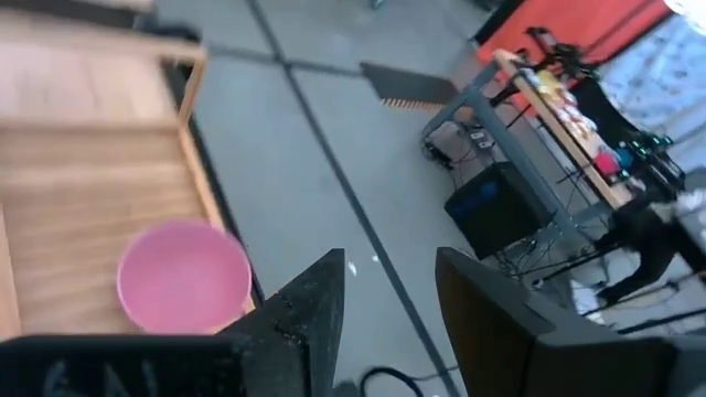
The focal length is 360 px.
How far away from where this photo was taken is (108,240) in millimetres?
460

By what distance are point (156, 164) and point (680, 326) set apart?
3182 mm

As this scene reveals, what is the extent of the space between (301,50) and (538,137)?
3164 mm

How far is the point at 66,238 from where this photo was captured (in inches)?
17.10

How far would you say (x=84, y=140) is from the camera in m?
0.513

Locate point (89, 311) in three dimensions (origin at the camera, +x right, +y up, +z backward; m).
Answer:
(-0.307, -0.127, -0.409)

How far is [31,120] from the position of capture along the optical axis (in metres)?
0.468

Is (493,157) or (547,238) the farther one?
(493,157)

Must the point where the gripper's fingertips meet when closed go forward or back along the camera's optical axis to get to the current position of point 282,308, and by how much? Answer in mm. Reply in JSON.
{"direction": "back", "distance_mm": 42}

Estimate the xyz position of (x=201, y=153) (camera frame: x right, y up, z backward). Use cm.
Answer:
(-25.7, 8.1, -59.8)

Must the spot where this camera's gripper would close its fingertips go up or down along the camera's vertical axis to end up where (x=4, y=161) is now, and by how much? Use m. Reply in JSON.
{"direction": "up", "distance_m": 0.070}

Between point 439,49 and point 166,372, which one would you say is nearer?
point 166,372

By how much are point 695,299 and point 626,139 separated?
3.879ft

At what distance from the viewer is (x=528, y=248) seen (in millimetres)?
2328

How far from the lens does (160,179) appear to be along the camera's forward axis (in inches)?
21.41

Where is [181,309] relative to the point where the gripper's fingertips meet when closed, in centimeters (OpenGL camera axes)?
(-23.0, -11.8, -34.2)

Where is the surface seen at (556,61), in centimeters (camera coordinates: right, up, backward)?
(142.3, 98.9, -247.5)

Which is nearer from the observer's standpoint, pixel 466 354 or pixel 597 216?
pixel 466 354

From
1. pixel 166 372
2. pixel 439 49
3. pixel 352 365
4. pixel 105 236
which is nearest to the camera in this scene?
pixel 166 372

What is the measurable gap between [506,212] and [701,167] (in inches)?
57.92

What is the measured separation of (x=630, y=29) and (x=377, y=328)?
3.813 metres

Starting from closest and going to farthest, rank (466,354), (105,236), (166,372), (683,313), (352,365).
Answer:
1. (166,372)
2. (466,354)
3. (105,236)
4. (352,365)
5. (683,313)

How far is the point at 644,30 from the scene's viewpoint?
3345 millimetres

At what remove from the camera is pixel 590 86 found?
3004mm

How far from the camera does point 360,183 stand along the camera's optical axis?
7.084 ft

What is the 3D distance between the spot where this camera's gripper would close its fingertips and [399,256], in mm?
1933

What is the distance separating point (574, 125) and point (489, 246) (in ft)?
3.086
